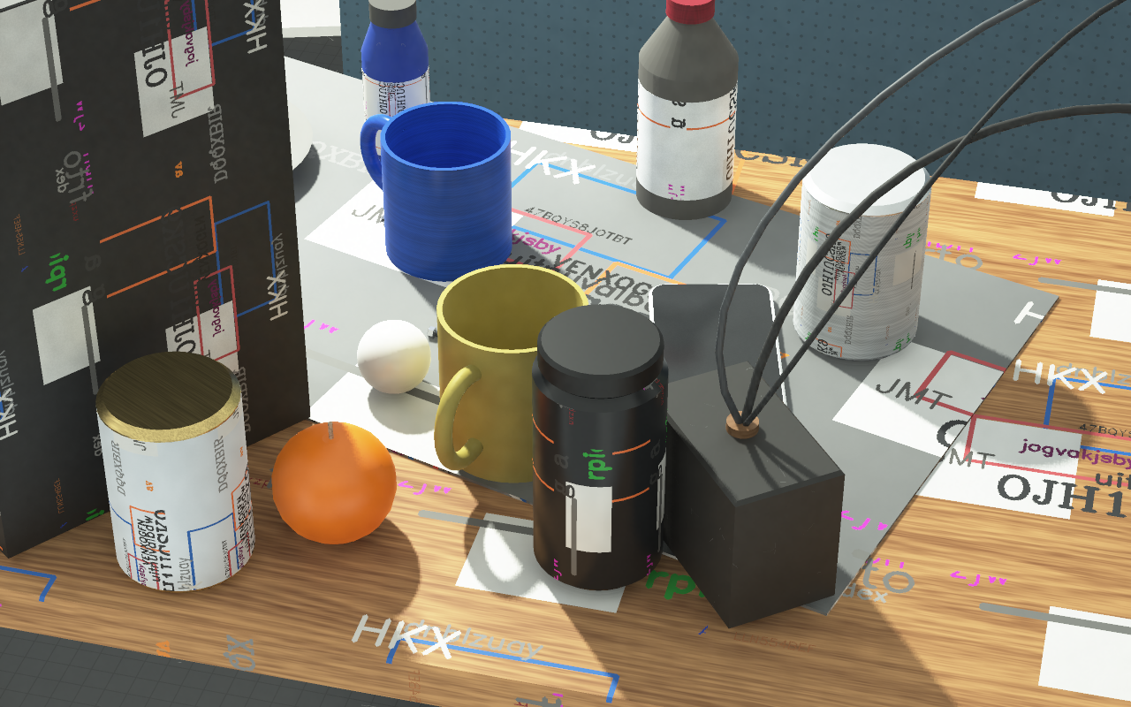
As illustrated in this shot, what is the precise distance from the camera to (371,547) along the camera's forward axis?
138.4cm

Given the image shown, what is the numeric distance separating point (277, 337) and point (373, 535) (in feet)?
0.412

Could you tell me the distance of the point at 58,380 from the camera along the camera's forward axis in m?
1.335

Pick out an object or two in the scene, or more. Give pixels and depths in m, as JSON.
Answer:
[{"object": "jar", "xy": [599, 446], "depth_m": 1.287}, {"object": "mug", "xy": [443, 202], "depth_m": 1.545}]

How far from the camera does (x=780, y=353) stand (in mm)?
1522

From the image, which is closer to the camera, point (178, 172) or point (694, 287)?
point (178, 172)

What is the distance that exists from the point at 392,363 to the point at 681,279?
21.5 centimetres

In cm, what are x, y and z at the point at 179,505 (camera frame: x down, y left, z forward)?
(7.8, 19.7, 131.3)

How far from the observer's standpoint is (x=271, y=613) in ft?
4.401

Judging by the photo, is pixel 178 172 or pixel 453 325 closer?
pixel 178 172

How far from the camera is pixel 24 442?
134.0 centimetres

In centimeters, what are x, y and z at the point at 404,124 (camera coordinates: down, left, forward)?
(-14.2, 10.0, 158.8)

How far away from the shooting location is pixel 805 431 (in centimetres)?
132.4

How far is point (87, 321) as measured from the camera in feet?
4.357

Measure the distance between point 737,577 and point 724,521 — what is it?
0.105 ft

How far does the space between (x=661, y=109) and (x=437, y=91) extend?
532 mm

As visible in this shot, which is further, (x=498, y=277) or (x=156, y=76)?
(x=498, y=277)

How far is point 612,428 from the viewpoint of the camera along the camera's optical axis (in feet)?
4.203
